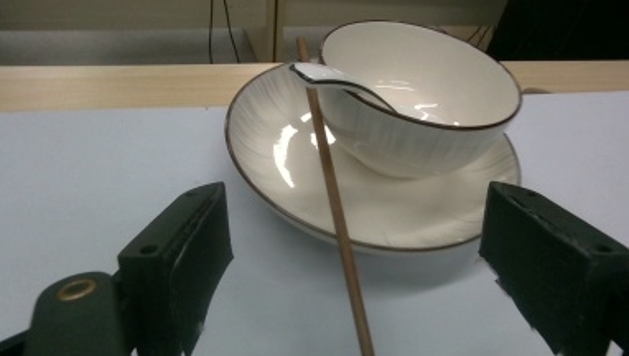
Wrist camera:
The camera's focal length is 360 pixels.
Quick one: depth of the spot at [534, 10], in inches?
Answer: 46.6 in
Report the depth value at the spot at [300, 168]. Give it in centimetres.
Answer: 22.6 cm
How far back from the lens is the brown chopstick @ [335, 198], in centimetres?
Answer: 17.4 cm
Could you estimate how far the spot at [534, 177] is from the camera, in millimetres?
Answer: 257 mm
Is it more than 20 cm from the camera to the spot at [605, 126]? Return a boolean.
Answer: true
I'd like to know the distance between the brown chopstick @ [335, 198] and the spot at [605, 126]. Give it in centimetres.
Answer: 30.0 cm
